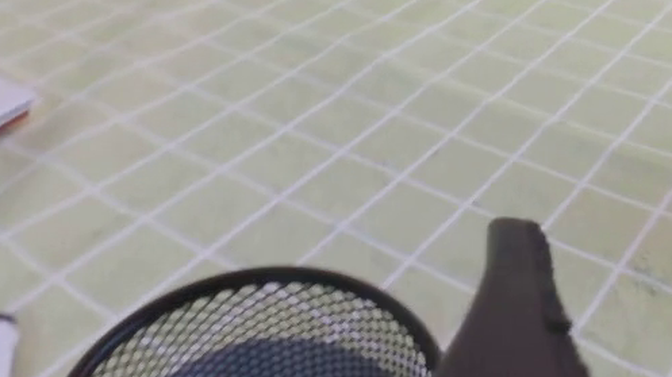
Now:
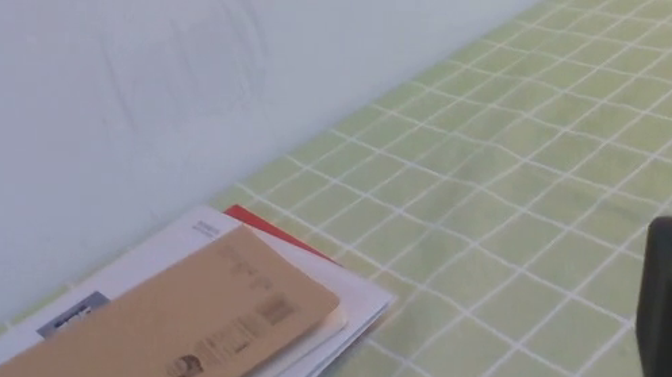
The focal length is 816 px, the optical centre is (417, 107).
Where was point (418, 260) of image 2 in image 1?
[78, 75]
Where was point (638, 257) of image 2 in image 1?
[309, 79]
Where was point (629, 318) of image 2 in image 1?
[286, 124]
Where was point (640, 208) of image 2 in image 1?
[317, 42]
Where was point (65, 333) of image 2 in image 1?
out of view
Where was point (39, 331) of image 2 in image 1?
out of view
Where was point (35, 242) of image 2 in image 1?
out of view
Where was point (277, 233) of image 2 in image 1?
out of view
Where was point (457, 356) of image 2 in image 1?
[101, 153]
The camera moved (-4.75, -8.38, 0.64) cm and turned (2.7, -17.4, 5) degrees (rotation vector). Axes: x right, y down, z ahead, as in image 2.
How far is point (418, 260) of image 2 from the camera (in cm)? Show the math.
Match in image 1: (78, 75)
Lens distortion: small
Corrected for the turn = (78, 75) rotated by (-2.7, 17.4, -5) degrees = (343, 132)
Shift in y = 132 - 260 = -128 px
Pixels from centre = 132 - 107 = 25 px
Depth = (focal length × move down - pixels from centre × move ahead) / shift = (816 × (-8.38) - 25 × 0.64) / (-128) = (-6838.08 - 16) / (-128) = -6854.08 / (-128) = 53.5 cm
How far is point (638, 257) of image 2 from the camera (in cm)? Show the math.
Match in image 1: (309, 79)
Lens distortion: small
Corrected for the turn = (309, 79) rotated by (-2.7, 17.4, -5) degrees = (558, 116)
Shift in y = 116 - 257 = -141 px
Pixels from centre = 116 - 107 = 9 px
Depth = (focal length × move down - pixels from centre × move ahead) / shift = (816 × (-8.38) - 9 × 0.64) / (-141) = (-6838.08 - 5.76) / (-141) = -6843.84 / (-141) = 48.5 cm
